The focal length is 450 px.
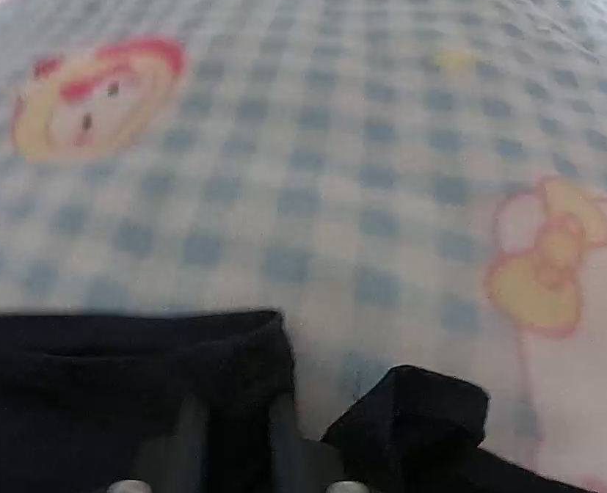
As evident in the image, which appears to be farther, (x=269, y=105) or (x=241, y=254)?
(x=269, y=105)

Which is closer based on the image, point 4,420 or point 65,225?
point 4,420

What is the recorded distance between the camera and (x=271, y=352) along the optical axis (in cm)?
13.4

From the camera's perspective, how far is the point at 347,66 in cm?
24.5

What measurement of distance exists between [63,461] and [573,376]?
18.3 cm

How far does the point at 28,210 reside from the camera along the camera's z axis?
0.634 ft

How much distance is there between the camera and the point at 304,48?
0.847 ft

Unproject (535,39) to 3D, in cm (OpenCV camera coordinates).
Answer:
(17.1, -15.0, 26.9)

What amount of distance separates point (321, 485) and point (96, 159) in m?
0.19

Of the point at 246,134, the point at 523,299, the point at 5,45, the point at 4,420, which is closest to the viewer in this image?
the point at 4,420

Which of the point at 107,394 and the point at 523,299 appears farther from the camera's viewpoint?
the point at 523,299

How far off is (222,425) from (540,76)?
0.875 feet

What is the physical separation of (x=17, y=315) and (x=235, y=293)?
88 mm

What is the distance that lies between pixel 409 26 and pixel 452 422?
0.821 feet

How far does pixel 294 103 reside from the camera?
0.23 meters

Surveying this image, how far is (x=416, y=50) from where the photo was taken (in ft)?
0.83

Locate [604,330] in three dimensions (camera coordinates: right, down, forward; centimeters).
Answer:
(12.5, 3.0, 15.3)

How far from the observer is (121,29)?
29.5 cm

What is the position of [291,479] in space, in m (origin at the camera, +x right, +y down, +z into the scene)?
(-0.001, 0.046, 0.082)

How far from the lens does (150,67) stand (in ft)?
0.84

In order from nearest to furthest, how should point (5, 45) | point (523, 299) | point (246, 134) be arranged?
point (523, 299), point (246, 134), point (5, 45)

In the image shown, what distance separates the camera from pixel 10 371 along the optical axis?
0.13 meters

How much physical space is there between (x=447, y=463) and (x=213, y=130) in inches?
7.06
